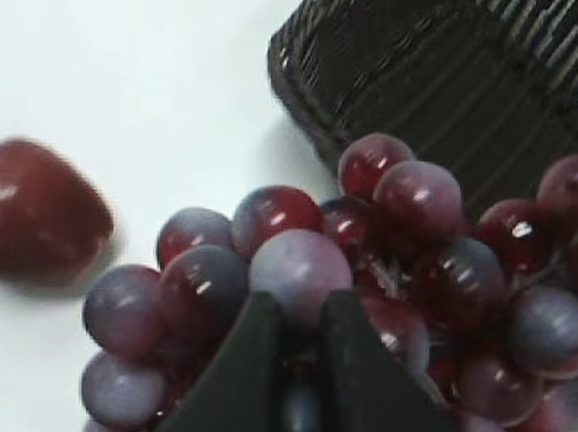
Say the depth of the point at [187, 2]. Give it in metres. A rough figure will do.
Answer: roughly 0.46 metres
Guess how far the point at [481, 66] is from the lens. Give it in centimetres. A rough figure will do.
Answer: roughly 45 centimetres
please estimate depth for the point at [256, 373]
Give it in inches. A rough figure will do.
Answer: roughly 4 inches
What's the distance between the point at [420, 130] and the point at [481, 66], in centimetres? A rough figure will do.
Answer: roughly 6 centimetres
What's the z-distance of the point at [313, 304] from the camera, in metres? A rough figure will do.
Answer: roughly 0.12 metres
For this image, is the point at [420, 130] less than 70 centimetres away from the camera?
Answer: yes
